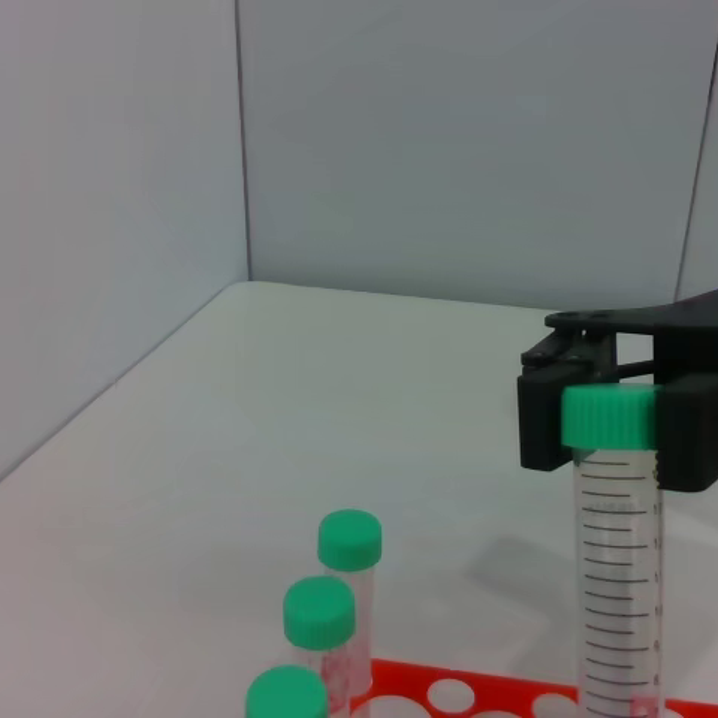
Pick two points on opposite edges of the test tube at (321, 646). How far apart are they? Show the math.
Physical size ≈ 1.5 cm
Endpoints: (293, 646), (347, 646)
Apparent size = 347 - 293 = 54 px
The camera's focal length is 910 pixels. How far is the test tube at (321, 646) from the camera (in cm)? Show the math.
Depth = focal length × physical size / apparent size = 910 × 1.5 / 54 = 25.3 cm
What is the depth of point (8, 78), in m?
0.474
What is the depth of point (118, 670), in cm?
39.3
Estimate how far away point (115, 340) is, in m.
0.622
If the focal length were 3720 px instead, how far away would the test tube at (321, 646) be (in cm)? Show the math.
Depth = focal length × physical size / apparent size = 3720 × 1.5 / 54 = 103.3 cm
